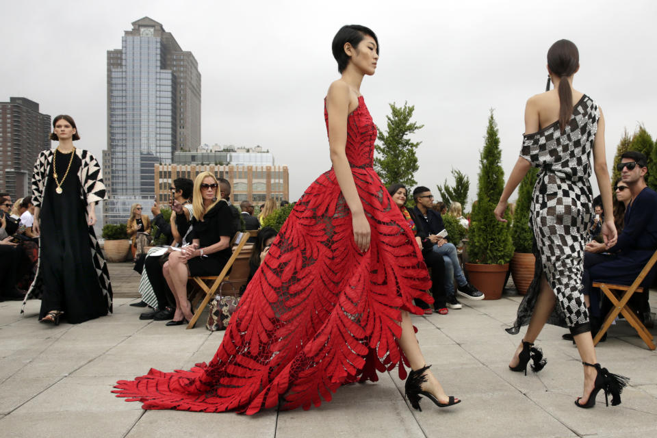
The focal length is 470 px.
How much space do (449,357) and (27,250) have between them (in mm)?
6452

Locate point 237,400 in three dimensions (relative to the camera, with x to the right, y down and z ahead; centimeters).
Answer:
(-48, 95, 248)

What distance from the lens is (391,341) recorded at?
2.34 metres

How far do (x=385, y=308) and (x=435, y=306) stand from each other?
3.69 m

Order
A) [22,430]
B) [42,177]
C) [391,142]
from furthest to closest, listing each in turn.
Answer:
[391,142] → [42,177] → [22,430]

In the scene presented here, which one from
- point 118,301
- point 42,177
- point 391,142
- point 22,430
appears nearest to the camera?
point 22,430

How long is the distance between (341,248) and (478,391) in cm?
123

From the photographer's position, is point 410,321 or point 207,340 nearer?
point 410,321

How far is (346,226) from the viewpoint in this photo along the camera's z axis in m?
2.54

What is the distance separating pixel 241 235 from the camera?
16.8 ft

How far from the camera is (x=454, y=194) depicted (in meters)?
27.0

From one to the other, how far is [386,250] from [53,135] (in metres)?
4.63

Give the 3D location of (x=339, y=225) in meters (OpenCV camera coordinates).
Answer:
(0.06, 0.03, 2.54)

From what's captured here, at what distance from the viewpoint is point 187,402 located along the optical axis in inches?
103

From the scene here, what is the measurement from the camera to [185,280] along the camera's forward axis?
500 cm

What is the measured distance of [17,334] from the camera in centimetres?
464

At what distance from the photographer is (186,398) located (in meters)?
2.67

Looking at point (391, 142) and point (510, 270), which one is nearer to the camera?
point (510, 270)

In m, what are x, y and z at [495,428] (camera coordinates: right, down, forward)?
(0.80, 1.00, 2.25)

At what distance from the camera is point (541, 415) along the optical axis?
241 cm

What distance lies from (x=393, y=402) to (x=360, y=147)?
1431 millimetres

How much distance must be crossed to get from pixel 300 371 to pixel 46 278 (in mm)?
4026
